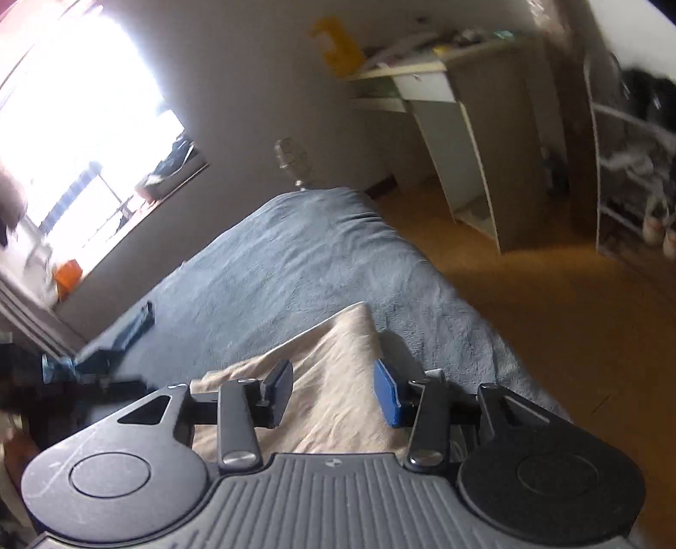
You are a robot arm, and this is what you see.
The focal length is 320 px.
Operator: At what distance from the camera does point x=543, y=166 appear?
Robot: 93.9 centimetres, roughly.
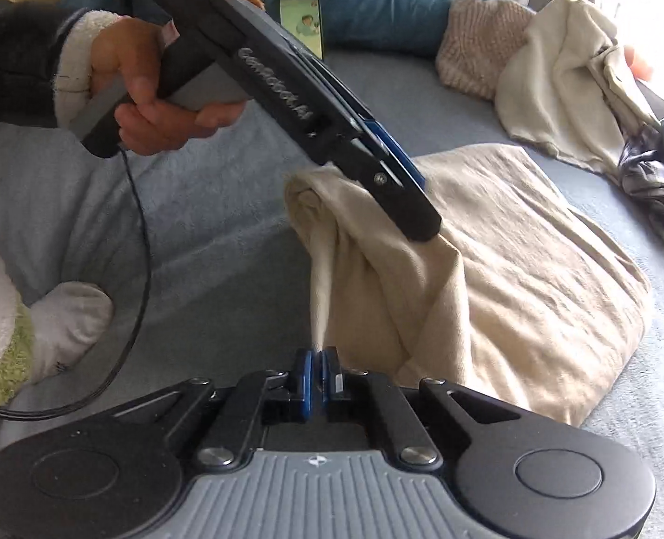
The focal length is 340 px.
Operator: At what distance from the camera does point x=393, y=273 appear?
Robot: 17.3 centimetres, roughly.
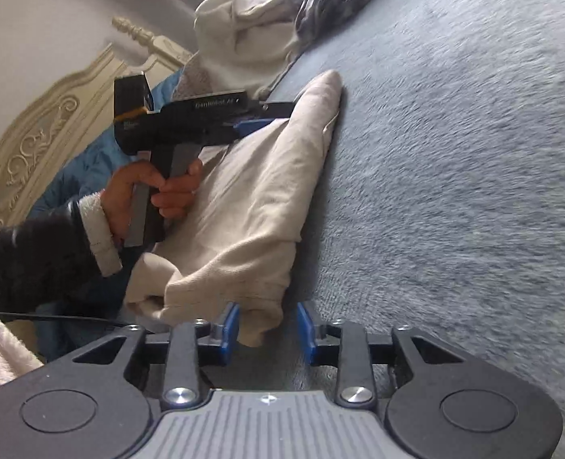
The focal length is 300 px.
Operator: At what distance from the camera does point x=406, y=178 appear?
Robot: 14.7 centimetres, roughly.
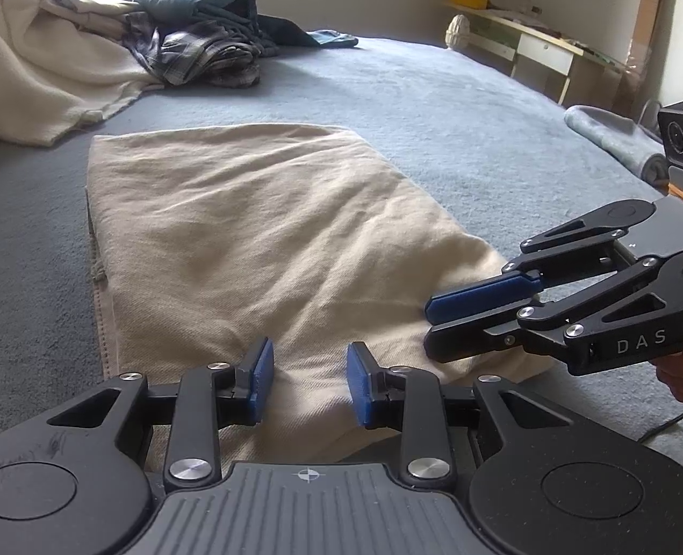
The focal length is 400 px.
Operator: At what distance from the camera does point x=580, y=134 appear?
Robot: 66.8 centimetres, roughly.
